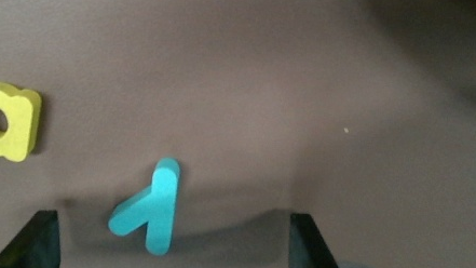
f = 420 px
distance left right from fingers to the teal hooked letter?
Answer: 0.8 cm to the left
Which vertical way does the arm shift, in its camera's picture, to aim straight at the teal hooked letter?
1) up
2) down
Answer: 1
